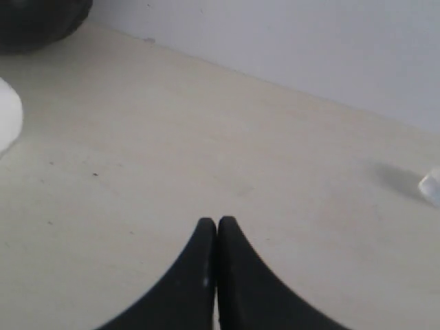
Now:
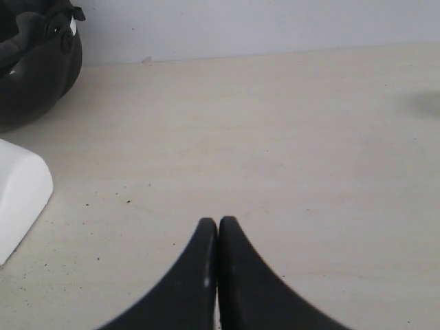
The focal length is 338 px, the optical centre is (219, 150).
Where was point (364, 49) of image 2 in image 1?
[352, 108]
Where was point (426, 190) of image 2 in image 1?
[373, 256]
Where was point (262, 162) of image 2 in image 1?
[237, 180]
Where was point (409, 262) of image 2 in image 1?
[343, 318]
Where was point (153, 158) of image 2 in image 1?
[132, 139]
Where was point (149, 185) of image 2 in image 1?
[121, 165]
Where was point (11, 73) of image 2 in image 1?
[18, 2]
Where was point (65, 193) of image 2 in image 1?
[31, 143]
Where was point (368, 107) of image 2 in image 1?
[343, 163]
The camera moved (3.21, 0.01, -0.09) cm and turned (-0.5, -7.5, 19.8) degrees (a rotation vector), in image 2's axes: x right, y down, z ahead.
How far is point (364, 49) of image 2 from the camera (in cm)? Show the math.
In image 1: (352, 108)
Lens distortion: small
With the camera's turn undone = (352, 108) rotated by (0.5, 7.5, -19.8) degrees = (381, 49)
Disparity in x = 381 - 364 = 17 px
Pixels from centre = 381 - 219 = 162 px
Depth = (focal length * move right - pixels from centre * move ahead) / disparity = (338 * 3.21 - 162 * (-0.09)) / 17 = (1084.98 - (-14.58)) / 17 = 1099.56 / 17 = 64.7 cm
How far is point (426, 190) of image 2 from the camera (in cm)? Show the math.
In image 1: (373, 256)
Lens distortion: small
With the camera's turn undone = (373, 256) rotated by (0.5, 7.5, -19.8) degrees = (458, 190)
Disparity in x = 458 - 426 = 32 px
Pixels from centre = 458 - 219 = 239 px
Depth = (focal length * move right - pixels from centre * move ahead) / disparity = (338 * 3.21 - 239 * (-0.09)) / 32 = (1084.98 - (-21.51)) / 32 = 1106.49 / 32 = 34.6 cm
